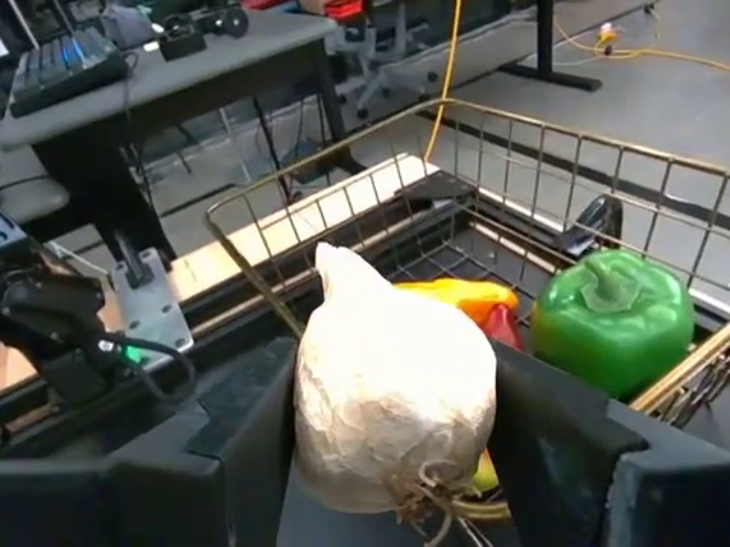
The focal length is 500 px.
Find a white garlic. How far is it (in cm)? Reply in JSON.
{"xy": [391, 386], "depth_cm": 8.4}
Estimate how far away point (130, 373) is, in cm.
38.5
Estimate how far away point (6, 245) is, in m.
0.305
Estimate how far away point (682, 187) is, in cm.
182.3
